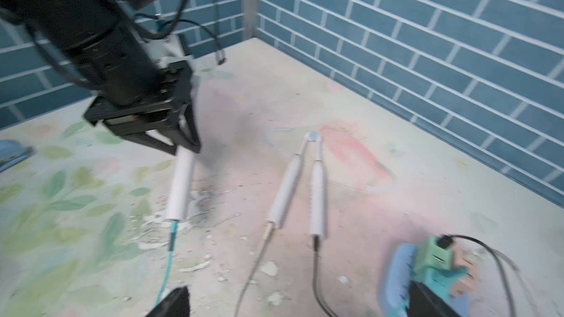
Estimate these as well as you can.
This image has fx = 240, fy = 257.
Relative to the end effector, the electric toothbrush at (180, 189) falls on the left.
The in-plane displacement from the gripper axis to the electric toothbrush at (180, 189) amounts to 5.5in left and 2.9in down.
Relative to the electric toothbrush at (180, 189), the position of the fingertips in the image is lower.
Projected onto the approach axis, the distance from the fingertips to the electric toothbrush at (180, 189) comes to 7.1in.
